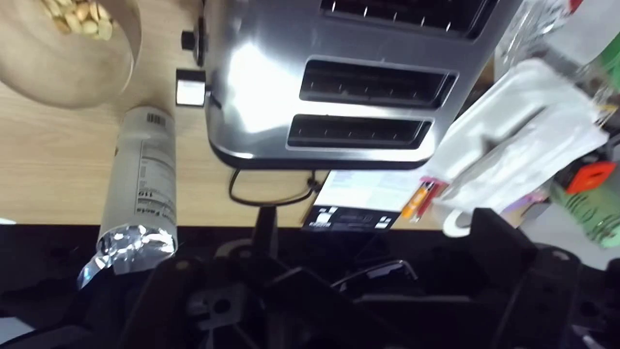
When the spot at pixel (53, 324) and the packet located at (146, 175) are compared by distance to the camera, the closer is the packet located at (146, 175).
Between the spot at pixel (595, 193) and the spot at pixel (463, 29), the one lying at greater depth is the spot at pixel (595, 193).
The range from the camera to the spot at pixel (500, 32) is 302 mm.
